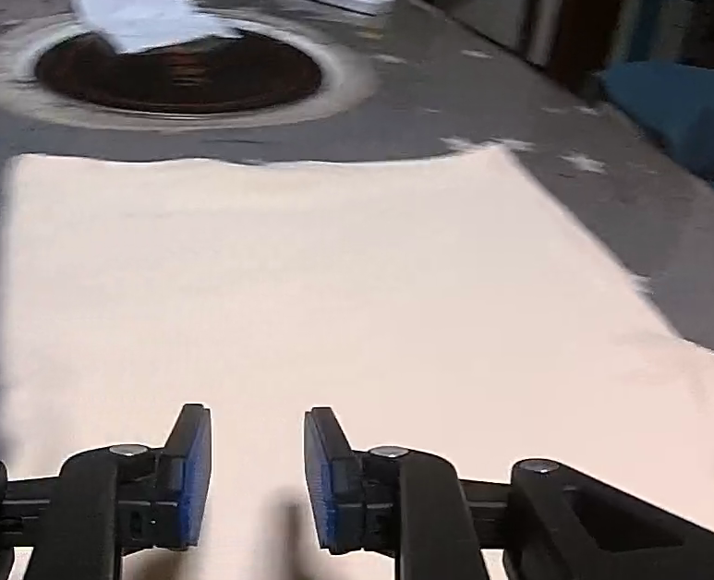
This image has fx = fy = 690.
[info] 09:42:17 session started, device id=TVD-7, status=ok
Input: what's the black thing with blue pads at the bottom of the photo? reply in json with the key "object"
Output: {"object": "gripper"}
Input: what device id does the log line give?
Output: the device id is TVD-7.
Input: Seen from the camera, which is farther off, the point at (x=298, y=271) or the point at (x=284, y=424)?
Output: The farther one is the point at (x=298, y=271).
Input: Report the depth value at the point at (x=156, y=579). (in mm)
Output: Around 167 millimetres.
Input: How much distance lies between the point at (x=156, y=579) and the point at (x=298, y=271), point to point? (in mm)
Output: Looks like 151 millimetres.
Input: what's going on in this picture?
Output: a black two-fingered gripper is held over a pale cream cloth spread on a grey surface with white stars, with a dark round thing with a light rim behind it.
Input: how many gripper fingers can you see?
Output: there are two gripper fingers.
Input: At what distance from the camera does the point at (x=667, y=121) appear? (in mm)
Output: The depth is 1193 millimetres.
